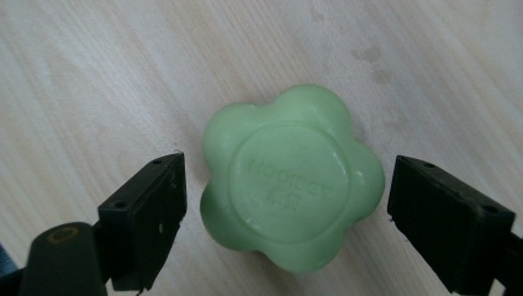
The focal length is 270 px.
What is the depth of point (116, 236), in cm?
6.3
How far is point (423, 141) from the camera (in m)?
0.116
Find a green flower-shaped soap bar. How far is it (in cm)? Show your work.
Position in the image: (296, 184)
Edges: (202, 207), (375, 158)
Span in pixels = √((375 − 202)² + (207 − 158)²) = 180 px
Actual span ≈ 6.0 cm
Depth = focal length × actual span / span in pixels = 270 × 6.0 / 180 = 9.0 cm
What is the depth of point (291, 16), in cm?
11.3
